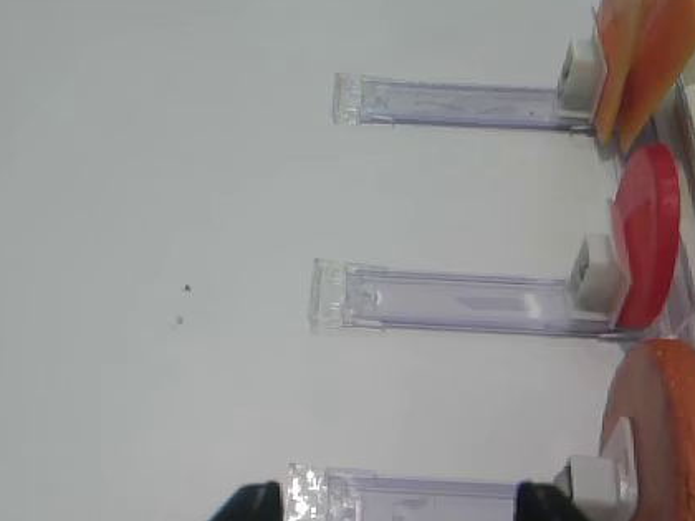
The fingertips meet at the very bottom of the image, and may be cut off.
In the wrist camera's image, what's the vertical gap between the orange cheese @ column 674, row 25 and the gripper's pointing direction? Round it.
up: 6 centimetres
How far forward until the jaws are level with the orange cheese @ column 674, row 25? Round it.
32 centimetres
My fingers vs the orange cheese @ column 674, row 25: how far apart, left to right? Round it.
right: 14 centimetres
